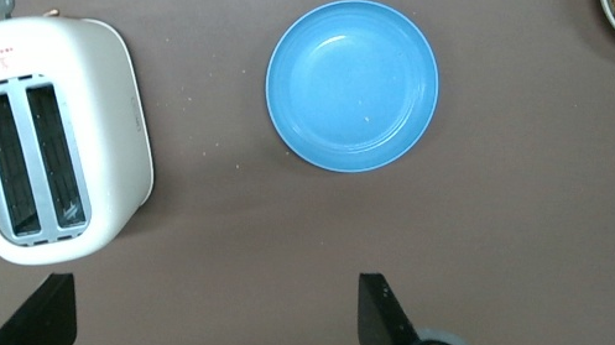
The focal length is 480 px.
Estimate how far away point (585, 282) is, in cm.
60.0
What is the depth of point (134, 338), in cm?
61.0
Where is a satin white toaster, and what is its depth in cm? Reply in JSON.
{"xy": [103, 110], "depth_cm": 43.3}
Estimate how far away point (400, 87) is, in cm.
56.3
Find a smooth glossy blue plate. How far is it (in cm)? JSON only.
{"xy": [353, 84], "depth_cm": 56.5}
